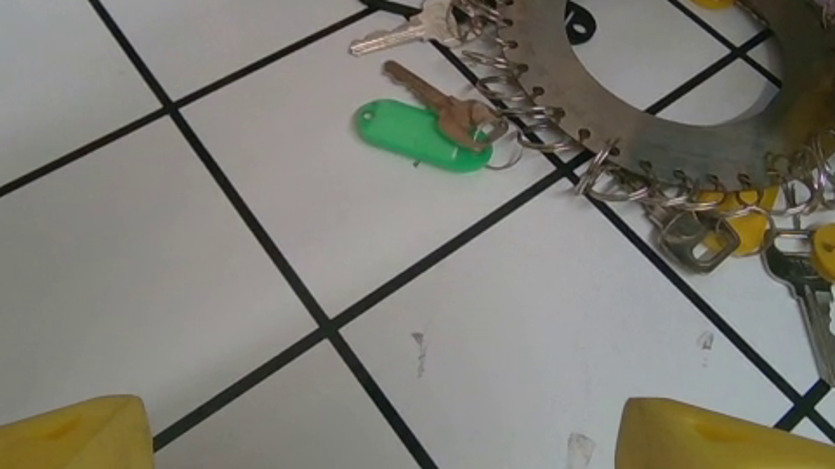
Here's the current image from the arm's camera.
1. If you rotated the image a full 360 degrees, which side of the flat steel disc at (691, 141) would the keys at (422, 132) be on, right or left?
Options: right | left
left
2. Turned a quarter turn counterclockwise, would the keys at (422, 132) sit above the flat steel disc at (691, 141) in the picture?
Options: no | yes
no
